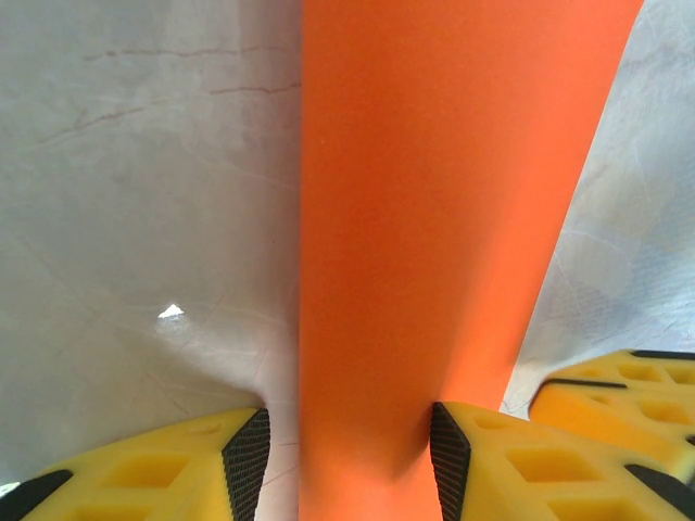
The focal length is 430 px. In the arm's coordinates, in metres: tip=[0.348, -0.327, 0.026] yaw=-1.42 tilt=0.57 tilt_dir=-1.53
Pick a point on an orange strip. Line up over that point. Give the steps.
Orange strip: pixel (452, 113)
Going straight down, the gripper lands at: (339, 417)
Gap right in the picture ≈ 0.023 m
Gap up in the picture ≈ 0.062 m
Picture right, in the arm's axes = (cos(yaw), sin(yaw)) = (cos(-1.42), sin(-1.42)) = (0.150, -0.989)
Picture up, in the arm's axes = (-sin(yaw), cos(yaw)) = (0.989, 0.150)
Move = gap right × picture right + gap up × picture up = 0.023 × (0.150, -0.989) + 0.062 × (0.989, 0.150) = (0.065, -0.013) m
Target = tip + move = (0.348, -0.327) + (0.065, -0.013) = (0.413, -0.340) m
Distance to move = √(0.065² + (-0.013)²) = 0.066 m
Lined up before the move (within 0.02 m)? 0.066 ≥ 0.02, so no
